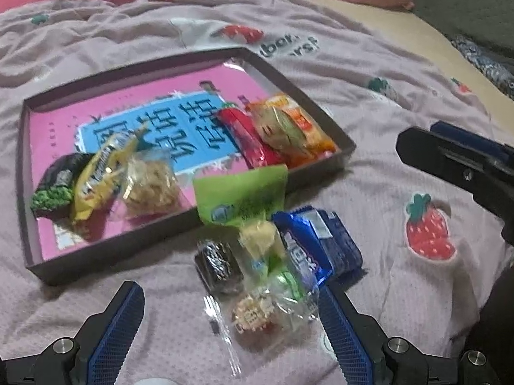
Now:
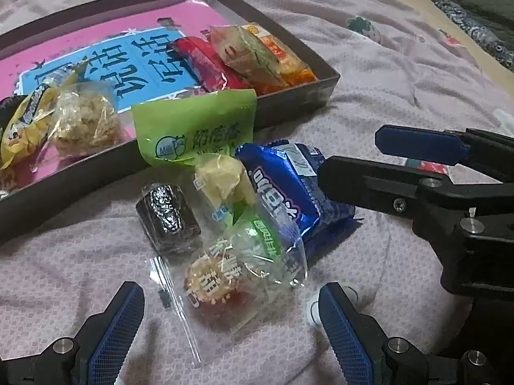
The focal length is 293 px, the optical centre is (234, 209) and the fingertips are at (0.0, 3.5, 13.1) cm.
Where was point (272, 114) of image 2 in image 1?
[299, 179]
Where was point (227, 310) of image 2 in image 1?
[263, 336]
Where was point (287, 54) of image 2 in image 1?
[313, 126]
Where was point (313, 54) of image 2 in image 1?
[334, 125]
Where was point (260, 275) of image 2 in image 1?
[287, 312]
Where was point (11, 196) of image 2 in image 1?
[94, 244]
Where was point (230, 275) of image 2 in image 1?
[267, 310]
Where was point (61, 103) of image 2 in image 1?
[131, 169]
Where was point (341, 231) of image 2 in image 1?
[350, 279]
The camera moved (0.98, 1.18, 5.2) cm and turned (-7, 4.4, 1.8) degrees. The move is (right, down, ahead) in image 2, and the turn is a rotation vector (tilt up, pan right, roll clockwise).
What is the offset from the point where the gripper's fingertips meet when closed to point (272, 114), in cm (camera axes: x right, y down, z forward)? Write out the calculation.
Match in image 1: (299, 179)
Lens distortion: too large to triangulate
Depth ≈ 20.1 cm
Right of the camera ≈ 2.8 cm
Down from the camera ≈ -6.8 cm
From the fingertips = (right, down, depth) - fingertips = (2.8, -6.8, 20.1) - (0.0, 3.5, 13.1) = (2.8, -10.3, 7.0) cm
Between the fingers? no
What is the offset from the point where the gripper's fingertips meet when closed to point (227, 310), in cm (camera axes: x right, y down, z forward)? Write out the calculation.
Match in image 1: (263, 336)
Lens distortion: too large to triangulate
Depth ≈ 13.3 cm
Right of the camera ≈ -0.3 cm
Down from the camera ≈ 4.8 cm
From the fingertips = (right, down, depth) - fingertips = (-0.3, 4.8, 13.3) - (0.0, 3.5, 13.1) = (-0.3, 1.3, 0.2) cm
Between the fingers? maybe
